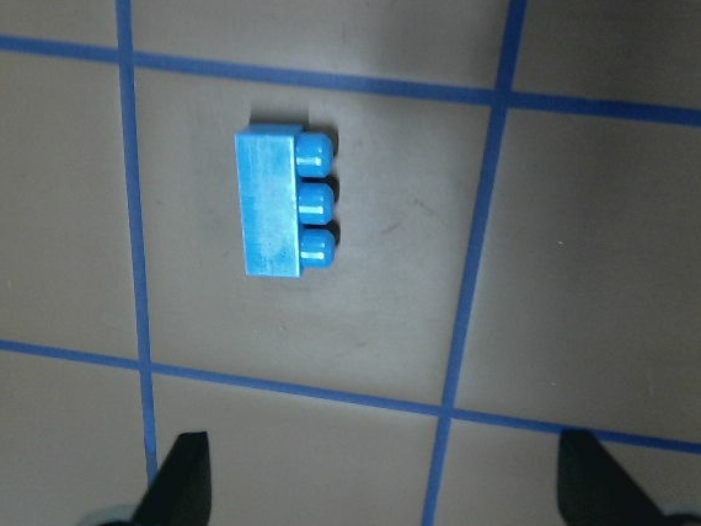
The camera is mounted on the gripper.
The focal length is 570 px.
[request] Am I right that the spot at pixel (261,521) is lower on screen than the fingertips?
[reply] Yes.
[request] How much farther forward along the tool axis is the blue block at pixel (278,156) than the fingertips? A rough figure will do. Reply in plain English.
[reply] About 19 centimeters.
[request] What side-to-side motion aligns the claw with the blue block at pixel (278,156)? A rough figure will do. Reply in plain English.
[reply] Around 5 centimeters left.
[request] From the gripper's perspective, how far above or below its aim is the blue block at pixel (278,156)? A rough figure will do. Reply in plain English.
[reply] Jog 8 centimeters up.
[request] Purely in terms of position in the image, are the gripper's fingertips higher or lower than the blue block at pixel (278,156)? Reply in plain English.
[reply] The gripper's fingertips are lower in the image.
